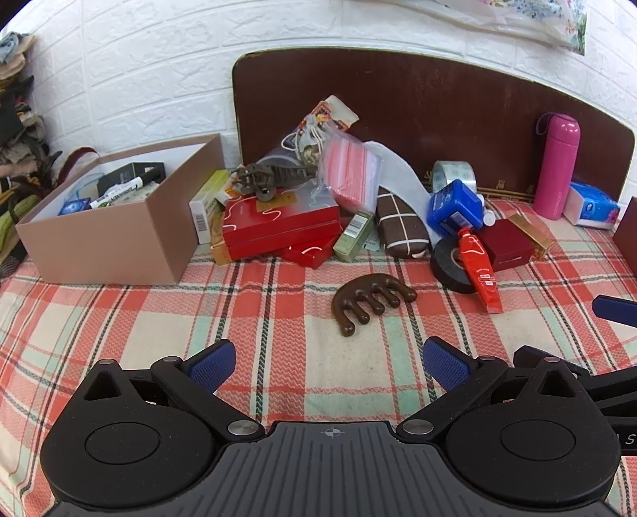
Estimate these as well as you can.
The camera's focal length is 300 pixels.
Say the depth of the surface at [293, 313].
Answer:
11.9 inches
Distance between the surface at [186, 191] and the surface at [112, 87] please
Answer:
12.8 inches
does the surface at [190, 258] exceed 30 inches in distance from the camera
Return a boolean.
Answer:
False
